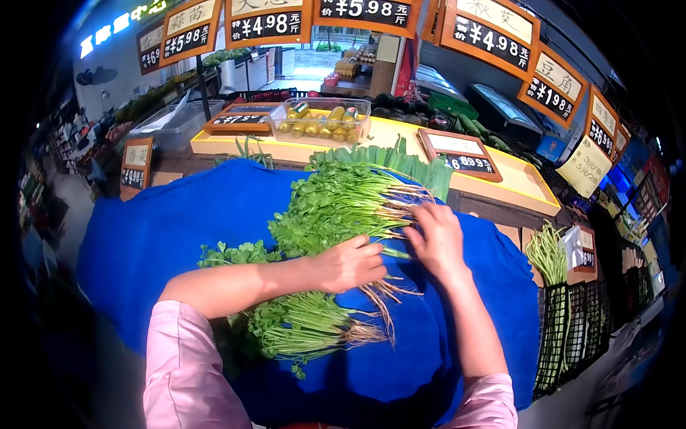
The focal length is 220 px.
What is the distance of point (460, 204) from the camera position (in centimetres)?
59.2

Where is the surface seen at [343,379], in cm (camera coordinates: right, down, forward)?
(-1.5, 30.6, 32.7)

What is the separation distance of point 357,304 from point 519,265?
1.716ft

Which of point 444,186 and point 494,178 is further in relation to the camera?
point 494,178

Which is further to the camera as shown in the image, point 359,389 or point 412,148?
point 412,148

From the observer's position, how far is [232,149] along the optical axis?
1.880 ft

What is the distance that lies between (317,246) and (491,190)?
55.7 centimetres

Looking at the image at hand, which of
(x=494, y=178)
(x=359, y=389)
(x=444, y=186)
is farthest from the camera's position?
(x=494, y=178)

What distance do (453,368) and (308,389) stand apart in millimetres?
284

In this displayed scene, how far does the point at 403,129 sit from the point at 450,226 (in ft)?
1.878

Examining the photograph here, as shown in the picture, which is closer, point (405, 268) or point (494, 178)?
point (405, 268)

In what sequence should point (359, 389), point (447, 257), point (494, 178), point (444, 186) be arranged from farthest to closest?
point (494, 178), point (444, 186), point (359, 389), point (447, 257)

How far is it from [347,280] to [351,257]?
0.120 ft

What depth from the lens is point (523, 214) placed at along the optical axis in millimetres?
608

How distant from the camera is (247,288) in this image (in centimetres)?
25.6

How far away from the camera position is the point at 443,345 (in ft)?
1.093

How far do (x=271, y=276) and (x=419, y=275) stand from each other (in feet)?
0.889

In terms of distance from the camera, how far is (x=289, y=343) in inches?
12.26

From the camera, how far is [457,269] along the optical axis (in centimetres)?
28.4

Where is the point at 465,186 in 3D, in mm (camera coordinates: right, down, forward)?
(334, -86, 581)

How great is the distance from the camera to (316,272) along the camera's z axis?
0.310m

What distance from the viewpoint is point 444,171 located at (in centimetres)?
54.4

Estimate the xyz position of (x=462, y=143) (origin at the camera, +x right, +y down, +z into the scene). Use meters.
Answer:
(0.409, -0.267, 0.705)
